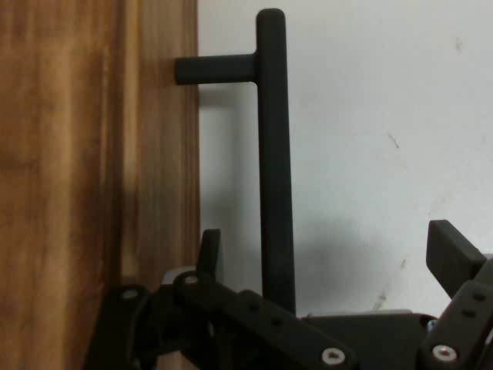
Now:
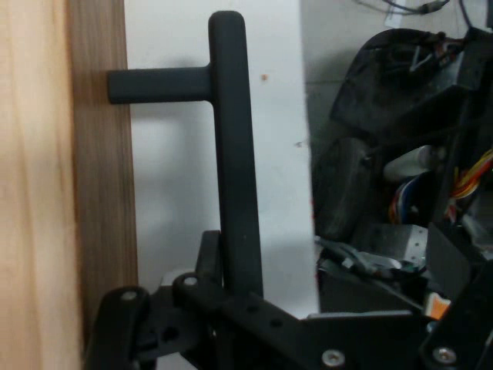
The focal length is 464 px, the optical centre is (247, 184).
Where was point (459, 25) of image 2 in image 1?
out of view
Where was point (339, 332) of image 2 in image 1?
on the gripper
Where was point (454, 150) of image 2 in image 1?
out of view
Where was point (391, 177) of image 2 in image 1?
out of view
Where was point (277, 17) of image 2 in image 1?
out of view
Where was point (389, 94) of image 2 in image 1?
out of view
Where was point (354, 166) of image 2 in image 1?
out of view
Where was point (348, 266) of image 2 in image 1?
out of view
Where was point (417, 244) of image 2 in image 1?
out of view
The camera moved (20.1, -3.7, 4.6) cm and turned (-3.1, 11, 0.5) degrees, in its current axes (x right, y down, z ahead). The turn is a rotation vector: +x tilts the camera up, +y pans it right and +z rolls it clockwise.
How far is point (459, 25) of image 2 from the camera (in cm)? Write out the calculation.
Match in image 1: out of view, so can't triangulate
Depth: about 76.2 cm
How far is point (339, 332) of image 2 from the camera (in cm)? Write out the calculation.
Match in image 1: it moves with the camera, so can't triangulate
Depth: about 11.2 cm
